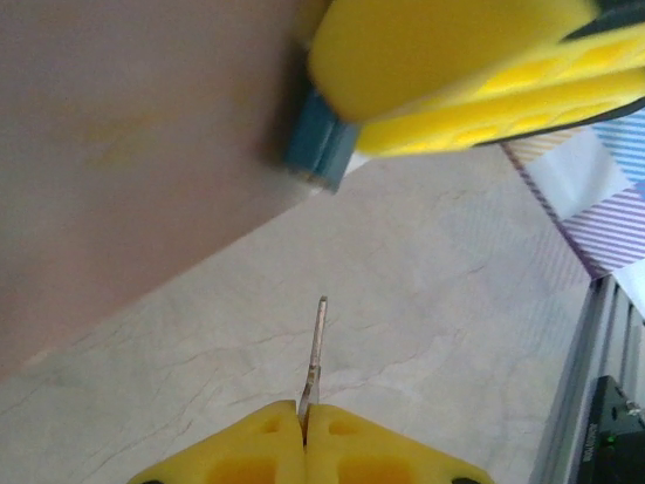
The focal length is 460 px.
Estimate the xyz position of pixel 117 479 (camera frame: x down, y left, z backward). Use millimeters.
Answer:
(81, 70, -150)

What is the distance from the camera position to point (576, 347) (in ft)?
1.422

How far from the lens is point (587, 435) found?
365mm

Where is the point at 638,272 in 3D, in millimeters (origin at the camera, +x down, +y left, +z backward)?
(39, -396, -587)

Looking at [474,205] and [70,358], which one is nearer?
[70,358]

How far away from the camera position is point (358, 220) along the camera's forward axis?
307mm

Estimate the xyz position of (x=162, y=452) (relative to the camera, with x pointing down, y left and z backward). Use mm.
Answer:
(77, 59, -163)

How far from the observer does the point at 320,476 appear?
0.063 m

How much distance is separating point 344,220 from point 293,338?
0.320 feet

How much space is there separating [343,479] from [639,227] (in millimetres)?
633

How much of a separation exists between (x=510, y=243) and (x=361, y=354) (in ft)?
0.853

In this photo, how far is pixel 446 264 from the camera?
0.352 m

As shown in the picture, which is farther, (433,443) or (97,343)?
(433,443)

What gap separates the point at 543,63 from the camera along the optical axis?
0.067m

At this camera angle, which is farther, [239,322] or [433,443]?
[433,443]

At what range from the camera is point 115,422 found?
0.158 metres

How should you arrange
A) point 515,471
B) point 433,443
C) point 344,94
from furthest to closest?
1. point 515,471
2. point 433,443
3. point 344,94

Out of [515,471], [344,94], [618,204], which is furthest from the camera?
[618,204]

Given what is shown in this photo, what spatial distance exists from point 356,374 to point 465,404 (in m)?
0.092

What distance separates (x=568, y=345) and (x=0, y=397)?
17.19 inches

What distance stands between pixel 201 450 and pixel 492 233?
401mm

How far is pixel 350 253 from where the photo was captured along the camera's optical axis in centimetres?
28.5

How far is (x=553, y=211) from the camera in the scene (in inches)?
24.31
